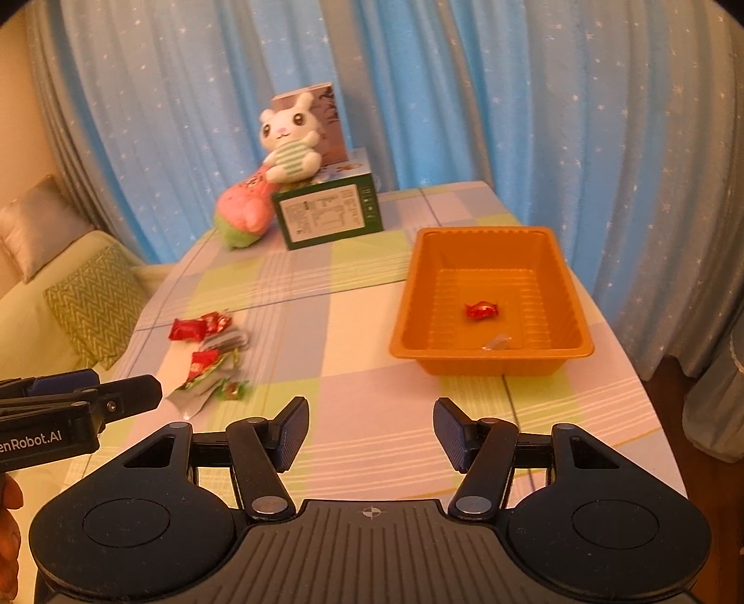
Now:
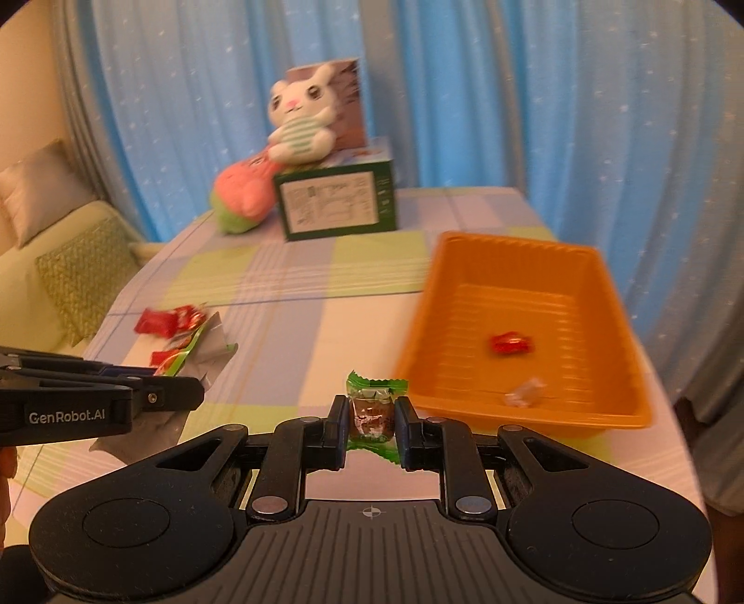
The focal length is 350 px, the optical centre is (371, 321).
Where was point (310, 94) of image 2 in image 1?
[296, 121]
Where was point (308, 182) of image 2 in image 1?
[302, 198]
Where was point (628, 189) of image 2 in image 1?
[587, 169]
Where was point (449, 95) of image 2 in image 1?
[416, 103]
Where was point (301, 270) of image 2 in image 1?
[305, 273]
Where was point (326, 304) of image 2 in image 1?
[331, 298]
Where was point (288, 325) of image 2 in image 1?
[303, 318]
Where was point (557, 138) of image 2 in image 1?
[517, 131]
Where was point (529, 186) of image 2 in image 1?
[496, 177]
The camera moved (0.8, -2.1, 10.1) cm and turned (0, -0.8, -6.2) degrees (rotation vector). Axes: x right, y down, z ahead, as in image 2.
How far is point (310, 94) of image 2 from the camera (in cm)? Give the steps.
In image 1: (296, 121)
Lens distortion: too large to triangulate
Estimated depth ~ 49.3 cm
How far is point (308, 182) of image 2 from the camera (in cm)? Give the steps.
In image 1: (302, 198)
Lens distortion: too large to triangulate
Estimated depth ~ 54.1 cm
